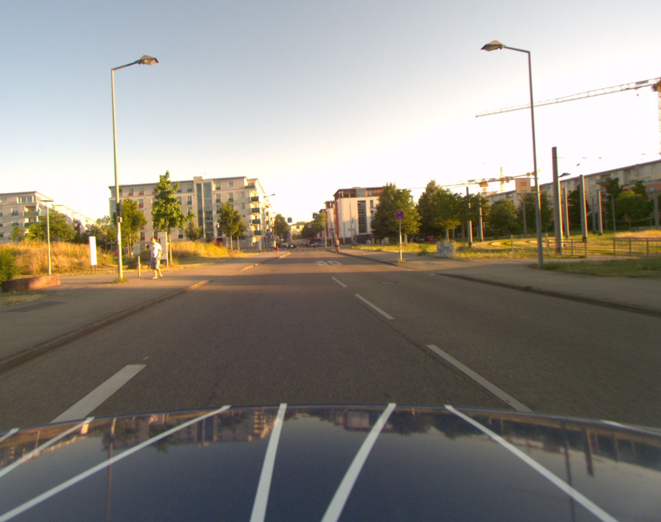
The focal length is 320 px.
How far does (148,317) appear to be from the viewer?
6.94 m

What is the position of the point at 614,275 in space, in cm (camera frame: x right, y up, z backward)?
(906, -42, -1205)

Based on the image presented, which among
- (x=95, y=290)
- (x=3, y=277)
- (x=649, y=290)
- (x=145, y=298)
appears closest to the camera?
(x=145, y=298)

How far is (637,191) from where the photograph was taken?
3402 inches

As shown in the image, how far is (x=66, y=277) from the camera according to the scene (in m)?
15.3

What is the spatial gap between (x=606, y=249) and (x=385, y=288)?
2126 centimetres

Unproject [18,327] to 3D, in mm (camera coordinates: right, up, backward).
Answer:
(-6133, -1323, -5533)

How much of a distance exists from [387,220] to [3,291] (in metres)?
50.2

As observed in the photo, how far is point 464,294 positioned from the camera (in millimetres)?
10135

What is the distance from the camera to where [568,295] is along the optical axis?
9.21 metres

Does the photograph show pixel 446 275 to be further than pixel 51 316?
Yes

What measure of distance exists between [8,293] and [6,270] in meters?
3.23

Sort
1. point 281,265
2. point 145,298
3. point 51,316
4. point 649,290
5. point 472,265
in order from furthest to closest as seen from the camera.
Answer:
point 281,265
point 472,265
point 649,290
point 145,298
point 51,316

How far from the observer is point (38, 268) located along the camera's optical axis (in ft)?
57.8

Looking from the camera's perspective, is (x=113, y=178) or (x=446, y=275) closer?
(x=113, y=178)

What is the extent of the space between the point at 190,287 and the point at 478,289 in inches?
374

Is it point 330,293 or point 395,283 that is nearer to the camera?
point 330,293

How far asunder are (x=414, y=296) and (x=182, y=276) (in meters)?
10.9

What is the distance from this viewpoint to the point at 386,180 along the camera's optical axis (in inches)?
2238

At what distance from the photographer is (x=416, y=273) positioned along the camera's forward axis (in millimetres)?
16211

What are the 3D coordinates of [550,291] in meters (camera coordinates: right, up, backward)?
(5.84, -0.79, -9.83)

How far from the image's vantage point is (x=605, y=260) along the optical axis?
57.8ft

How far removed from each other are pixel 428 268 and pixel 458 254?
421cm
